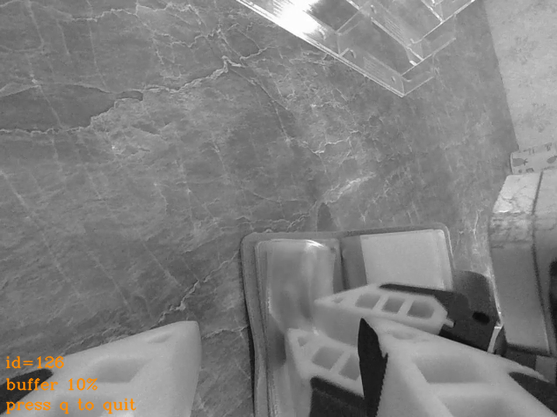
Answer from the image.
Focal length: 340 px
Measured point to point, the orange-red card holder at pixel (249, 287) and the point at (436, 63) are 0.379 metres apart.
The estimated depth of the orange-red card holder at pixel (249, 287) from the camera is 0.157 metres.
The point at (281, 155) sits 0.191 metres from the camera.
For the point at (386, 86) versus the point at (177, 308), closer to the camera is the point at (177, 308).
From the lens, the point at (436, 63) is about 0.401 metres away.
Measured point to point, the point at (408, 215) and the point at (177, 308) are 0.210 metres apart.
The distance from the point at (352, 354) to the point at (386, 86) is 0.242 metres.
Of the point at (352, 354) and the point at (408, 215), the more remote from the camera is the point at (408, 215).
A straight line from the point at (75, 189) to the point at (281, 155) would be 0.106 metres long.
